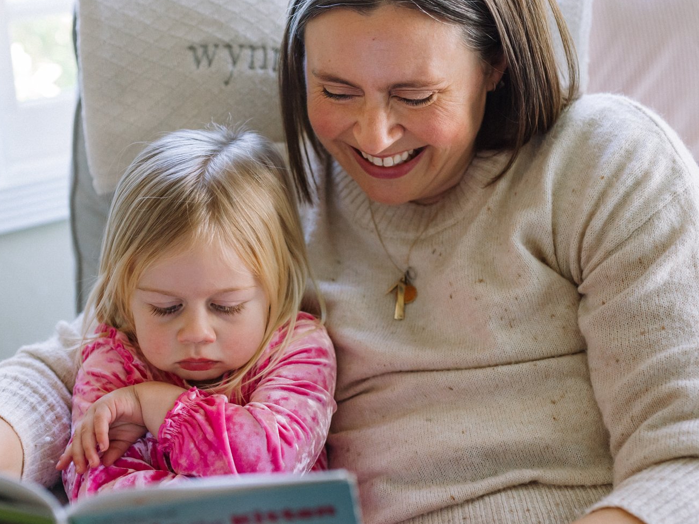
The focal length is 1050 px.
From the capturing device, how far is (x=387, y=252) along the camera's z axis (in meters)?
1.22

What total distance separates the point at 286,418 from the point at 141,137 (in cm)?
45

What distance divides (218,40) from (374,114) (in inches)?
13.0

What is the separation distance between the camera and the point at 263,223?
44.2 inches

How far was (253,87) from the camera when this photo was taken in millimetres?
1325

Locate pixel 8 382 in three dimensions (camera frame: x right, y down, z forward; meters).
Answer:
(-0.37, 0.13, 1.13)

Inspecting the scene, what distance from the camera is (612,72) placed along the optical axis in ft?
4.56

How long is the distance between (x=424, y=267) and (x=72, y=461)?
44 centimetres

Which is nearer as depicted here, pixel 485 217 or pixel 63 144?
pixel 485 217

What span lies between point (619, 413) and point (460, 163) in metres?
0.33

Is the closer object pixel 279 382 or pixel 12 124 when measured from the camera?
pixel 279 382

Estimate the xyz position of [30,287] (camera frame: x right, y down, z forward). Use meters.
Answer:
(-0.53, 0.04, 1.73)

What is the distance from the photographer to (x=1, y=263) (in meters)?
1.67

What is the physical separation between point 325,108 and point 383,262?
0.68 feet

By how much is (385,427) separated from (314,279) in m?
0.21

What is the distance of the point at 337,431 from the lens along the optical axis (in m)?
1.19

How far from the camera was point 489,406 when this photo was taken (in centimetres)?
109

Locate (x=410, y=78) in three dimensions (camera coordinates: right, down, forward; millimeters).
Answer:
(60, -181, 1058)

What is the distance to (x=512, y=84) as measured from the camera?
1125 mm

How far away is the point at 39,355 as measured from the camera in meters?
1.20

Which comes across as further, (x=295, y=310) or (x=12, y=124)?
(x=12, y=124)
